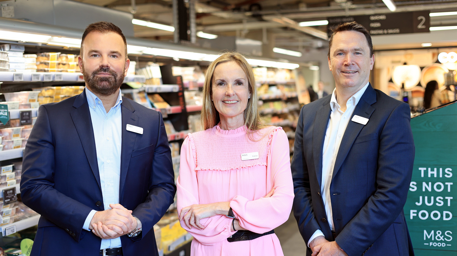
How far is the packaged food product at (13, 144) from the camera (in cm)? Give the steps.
Edges: (1, 143), (22, 142)
Physical span ≈ 15.9 cm
Span in the image = √((22 - 1)² + (143 - 142)²) = 21 px
Focal length ≈ 350 px
Depth = focal length · physical span / span in the image = 350 · 15.9 / 21 = 265.0 cm
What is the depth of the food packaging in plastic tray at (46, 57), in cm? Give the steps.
Edges: (36, 57), (58, 56)
Physical span ≈ 18.6 cm
Span in the image = √((58 - 36)² + (57 - 56)²) = 22 px
Depth = focal length · physical span / span in the image = 350 · 18.6 / 22 = 295.9 cm
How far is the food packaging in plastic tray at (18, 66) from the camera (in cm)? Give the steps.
Edges: (9, 65), (25, 66)
Physical span ≈ 12.1 cm
Span in the image = √((25 - 9)² + (66 - 65)²) = 16 px
Depth = focal length · physical span / span in the image = 350 · 12.1 / 16 = 264.7 cm
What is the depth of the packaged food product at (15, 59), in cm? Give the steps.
Edges: (8, 59), (24, 59)
Physical span ≈ 12.2 cm
Span in the image = 24 - 8 = 16 px
Depth = focal length · physical span / span in the image = 350 · 12.2 / 16 = 266.9 cm
